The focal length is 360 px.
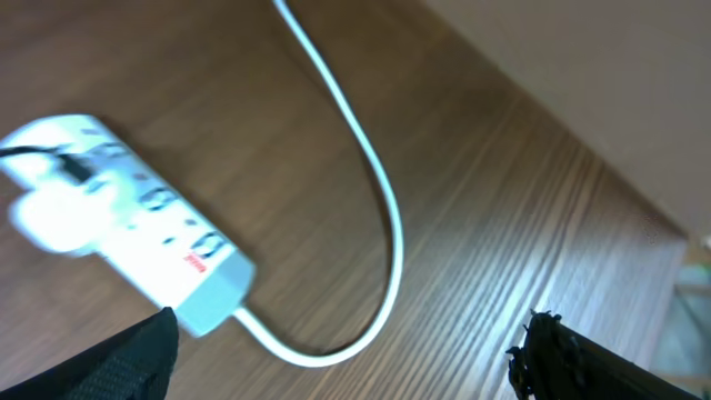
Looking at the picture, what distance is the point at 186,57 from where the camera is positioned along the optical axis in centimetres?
34.5

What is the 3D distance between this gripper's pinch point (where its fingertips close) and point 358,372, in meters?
0.237

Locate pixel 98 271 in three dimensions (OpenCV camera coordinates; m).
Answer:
(-0.195, 0.056, 0.274)

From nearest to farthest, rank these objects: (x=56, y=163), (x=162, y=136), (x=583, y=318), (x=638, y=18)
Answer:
(x=56, y=163), (x=162, y=136), (x=638, y=18), (x=583, y=318)

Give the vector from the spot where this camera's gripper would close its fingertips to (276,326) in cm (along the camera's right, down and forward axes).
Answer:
(-6.2, 7.0, 20.1)

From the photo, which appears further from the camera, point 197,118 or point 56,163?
point 197,118

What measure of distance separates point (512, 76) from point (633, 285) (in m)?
0.287

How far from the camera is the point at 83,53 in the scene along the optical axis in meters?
0.320

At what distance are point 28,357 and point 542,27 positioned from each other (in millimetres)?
549

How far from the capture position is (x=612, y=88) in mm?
394

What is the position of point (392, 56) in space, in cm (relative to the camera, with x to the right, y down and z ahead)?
(4.7, -16.5, 41.5)

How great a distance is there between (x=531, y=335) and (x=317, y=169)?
274 mm

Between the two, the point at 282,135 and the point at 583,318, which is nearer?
the point at 282,135

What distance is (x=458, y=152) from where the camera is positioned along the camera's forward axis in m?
0.399

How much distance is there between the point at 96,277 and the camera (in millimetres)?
272

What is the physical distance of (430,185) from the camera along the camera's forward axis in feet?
1.237

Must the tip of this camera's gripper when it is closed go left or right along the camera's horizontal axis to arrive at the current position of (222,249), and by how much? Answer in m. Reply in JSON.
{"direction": "left", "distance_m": 0.101}

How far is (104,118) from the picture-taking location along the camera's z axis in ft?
1.010

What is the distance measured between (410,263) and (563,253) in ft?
0.617

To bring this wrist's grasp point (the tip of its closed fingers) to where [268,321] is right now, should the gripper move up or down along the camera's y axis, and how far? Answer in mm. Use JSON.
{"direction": "down", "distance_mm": 66}

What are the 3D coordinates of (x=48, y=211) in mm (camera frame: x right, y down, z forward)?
(-195, 8, 229)

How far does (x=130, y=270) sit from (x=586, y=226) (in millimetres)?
465

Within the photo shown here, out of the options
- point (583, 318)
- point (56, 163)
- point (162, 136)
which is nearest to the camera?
point (56, 163)

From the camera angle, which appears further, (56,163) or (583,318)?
(583,318)

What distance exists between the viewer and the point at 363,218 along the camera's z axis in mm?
345

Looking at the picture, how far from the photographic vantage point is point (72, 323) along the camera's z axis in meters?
0.260

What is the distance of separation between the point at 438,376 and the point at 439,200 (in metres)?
0.166
